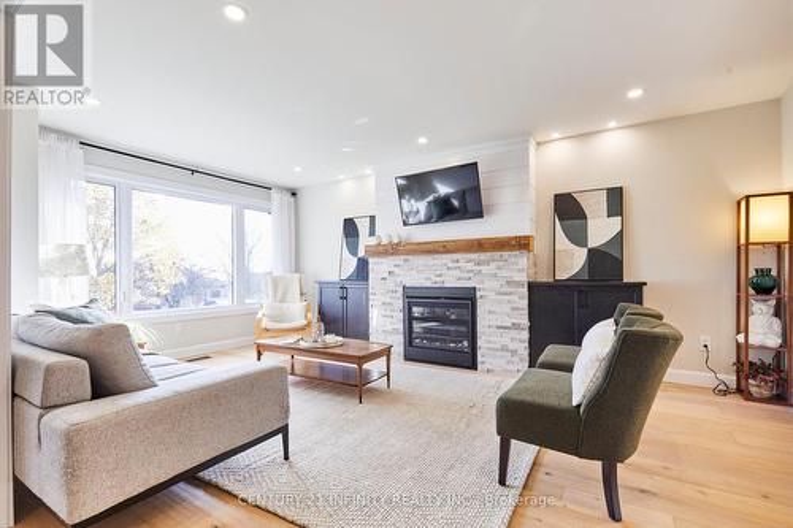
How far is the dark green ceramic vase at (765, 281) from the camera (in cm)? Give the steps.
Edges: (748, 281), (778, 281)
True span: about 24.5 cm
Span in pixels = 778 - 748 = 30 px
Focal length: about 370 px
Distance from the camera = focal length * true span / span in pixels = 370 * 24.5 / 30 = 302.2 cm
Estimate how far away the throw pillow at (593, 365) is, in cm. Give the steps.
Edges: (611, 318), (572, 404)
True span: about 43.4 cm
Span in pixels = sqrt((611 - 572)^2 + (404 - 318)^2) = 94 px
Distance from the camera = focal length * true span / span in pixels = 370 * 43.4 / 94 = 170.8 cm
